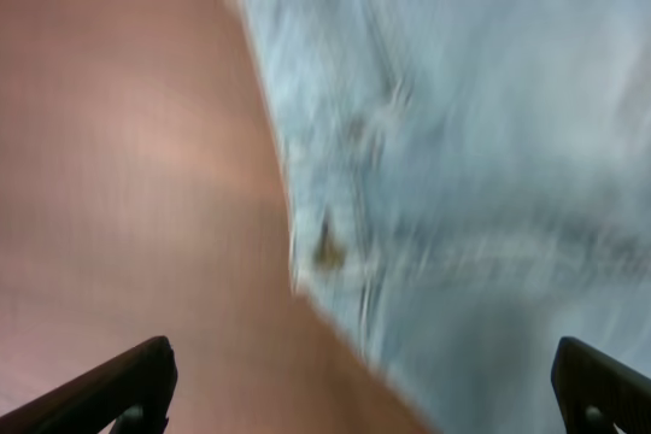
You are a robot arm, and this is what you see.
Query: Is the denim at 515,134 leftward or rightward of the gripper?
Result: right
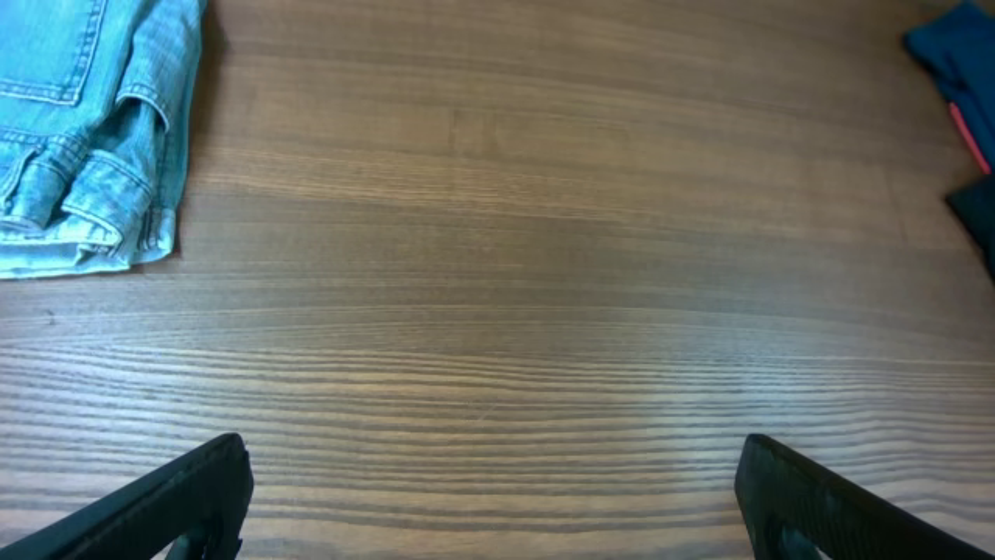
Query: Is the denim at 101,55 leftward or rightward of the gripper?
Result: left
